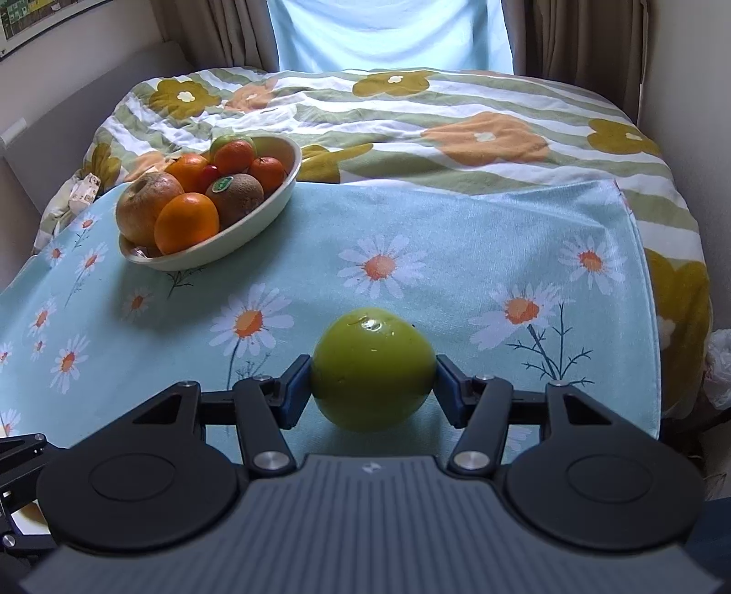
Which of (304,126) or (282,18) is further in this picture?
(282,18)

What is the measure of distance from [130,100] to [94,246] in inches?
44.74

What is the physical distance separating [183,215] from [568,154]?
70.7cm

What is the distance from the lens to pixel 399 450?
5.99 inches

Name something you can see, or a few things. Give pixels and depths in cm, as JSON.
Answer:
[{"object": "green sticker", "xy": [222, 184], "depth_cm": 26.5}, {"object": "daisy-print cloth", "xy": [457, 238], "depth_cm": 24.0}, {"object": "large russet apple", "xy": [146, 208], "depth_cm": 24.1}, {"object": "floral quilt", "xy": [457, 119], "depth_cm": 76.3}, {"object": "cream oval bowl", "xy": [278, 201], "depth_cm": 25.8}, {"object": "green apple", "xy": [373, 370], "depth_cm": 11.4}]

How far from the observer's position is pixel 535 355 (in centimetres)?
17.2

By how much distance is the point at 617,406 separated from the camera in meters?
0.136

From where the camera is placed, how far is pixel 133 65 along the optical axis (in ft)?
3.529

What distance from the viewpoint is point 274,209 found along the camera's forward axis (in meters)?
0.261

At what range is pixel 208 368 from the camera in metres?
0.199

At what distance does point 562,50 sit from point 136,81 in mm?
1830

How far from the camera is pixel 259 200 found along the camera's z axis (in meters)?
0.274

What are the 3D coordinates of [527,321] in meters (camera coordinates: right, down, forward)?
(0.094, 0.024, 0.187)

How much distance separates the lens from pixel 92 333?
0.238m

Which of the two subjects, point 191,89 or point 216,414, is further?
point 191,89

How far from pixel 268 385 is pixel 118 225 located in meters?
0.265

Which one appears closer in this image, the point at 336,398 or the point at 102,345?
the point at 336,398

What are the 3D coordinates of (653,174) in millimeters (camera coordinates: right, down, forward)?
(560, -209, 472)
